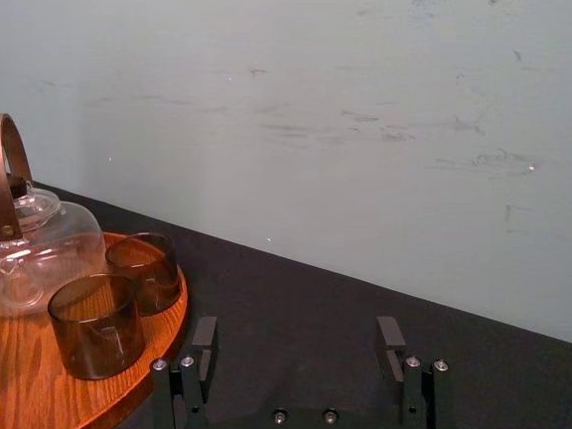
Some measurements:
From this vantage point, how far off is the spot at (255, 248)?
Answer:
about 513 mm
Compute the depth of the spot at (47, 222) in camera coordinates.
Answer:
about 377 mm
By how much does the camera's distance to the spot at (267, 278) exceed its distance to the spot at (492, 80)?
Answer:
about 123 mm
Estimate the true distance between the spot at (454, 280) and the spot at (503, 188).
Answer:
about 108 mm
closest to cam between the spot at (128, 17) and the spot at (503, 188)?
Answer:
the spot at (503, 188)
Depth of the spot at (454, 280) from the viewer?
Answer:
about 403 mm
